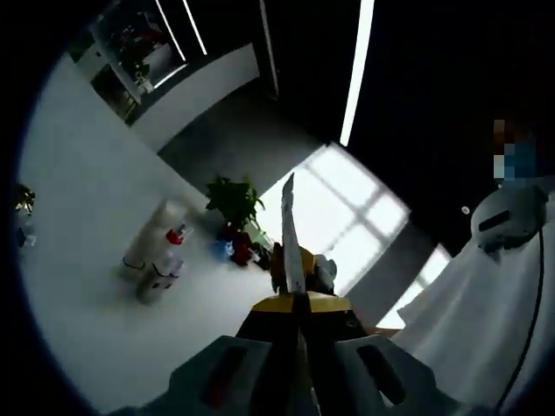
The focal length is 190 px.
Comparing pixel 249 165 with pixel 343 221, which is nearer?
pixel 343 221

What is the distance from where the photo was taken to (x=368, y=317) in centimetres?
184.4

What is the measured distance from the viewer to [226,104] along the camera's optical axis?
315.4 cm

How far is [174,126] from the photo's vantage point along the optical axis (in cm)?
232.2

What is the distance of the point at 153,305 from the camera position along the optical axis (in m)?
0.257

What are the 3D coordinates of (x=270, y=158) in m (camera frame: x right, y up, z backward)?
(-0.116, 0.722, -2.672)

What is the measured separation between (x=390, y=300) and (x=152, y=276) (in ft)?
8.437

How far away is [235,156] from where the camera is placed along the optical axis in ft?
8.999

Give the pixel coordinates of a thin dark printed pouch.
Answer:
[290, 228]

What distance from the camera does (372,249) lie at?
214.2 cm

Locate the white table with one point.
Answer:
(76, 217)

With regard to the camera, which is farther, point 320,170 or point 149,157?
point 320,170

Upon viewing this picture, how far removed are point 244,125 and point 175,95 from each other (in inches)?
52.38

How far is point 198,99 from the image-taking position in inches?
88.20

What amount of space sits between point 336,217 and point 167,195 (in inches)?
80.44

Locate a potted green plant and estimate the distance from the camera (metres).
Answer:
[232, 198], 1.015 metres

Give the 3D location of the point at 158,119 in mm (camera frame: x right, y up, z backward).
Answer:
(-1752, 1265, -2028)

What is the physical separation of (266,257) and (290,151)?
1752mm

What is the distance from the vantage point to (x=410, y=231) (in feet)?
6.890

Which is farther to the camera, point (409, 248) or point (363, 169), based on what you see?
point (363, 169)
